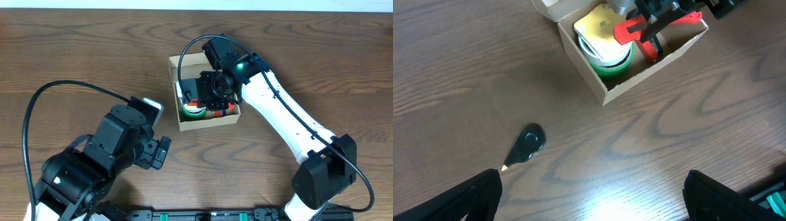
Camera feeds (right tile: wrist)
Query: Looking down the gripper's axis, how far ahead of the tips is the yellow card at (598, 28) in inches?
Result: 10.3 inches
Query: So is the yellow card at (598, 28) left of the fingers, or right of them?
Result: right
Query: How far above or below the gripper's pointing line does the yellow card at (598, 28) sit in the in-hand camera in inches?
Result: 2.1 inches up
